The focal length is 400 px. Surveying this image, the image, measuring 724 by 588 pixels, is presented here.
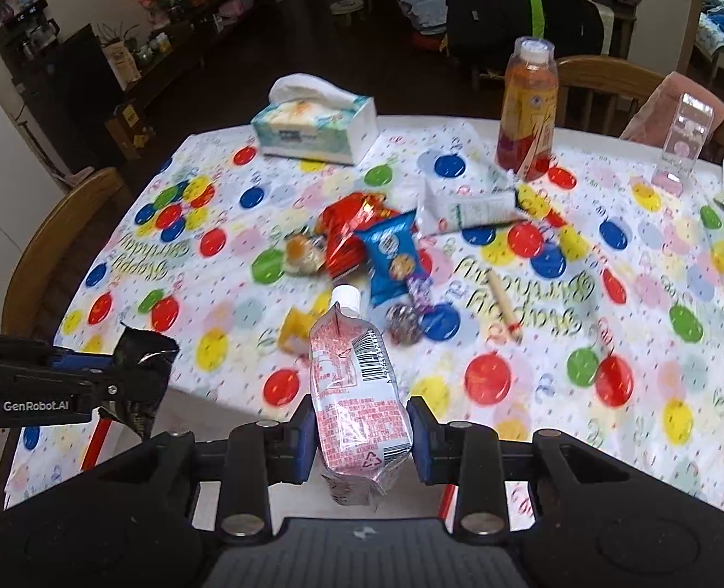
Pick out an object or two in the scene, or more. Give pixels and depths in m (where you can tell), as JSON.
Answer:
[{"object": "red-and-white spout pouch", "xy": [354, 373], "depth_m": 0.138}, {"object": "clear stand", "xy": [682, 140]}]

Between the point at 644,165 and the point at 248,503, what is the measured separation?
65.3cm

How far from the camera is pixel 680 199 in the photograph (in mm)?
437

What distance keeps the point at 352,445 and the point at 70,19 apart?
3.002 m

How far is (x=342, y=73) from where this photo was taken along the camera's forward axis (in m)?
2.154

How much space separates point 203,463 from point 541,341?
0.356 m

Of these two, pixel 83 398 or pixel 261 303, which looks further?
pixel 261 303

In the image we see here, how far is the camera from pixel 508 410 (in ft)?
1.116

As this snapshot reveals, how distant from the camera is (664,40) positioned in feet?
4.258

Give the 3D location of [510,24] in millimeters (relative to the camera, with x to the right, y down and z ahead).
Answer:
(634, -1166, 1396)

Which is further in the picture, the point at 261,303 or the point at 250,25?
the point at 250,25

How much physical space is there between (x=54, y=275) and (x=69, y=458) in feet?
1.423

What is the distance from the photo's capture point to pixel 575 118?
2.580 feet

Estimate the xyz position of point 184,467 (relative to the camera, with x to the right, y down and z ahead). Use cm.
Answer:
(-3.8, 3.6, 7.5)

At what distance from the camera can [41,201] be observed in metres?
1.592

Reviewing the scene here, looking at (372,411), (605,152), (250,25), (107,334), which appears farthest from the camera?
(250,25)

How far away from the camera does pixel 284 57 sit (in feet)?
8.119

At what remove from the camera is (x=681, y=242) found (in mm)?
401
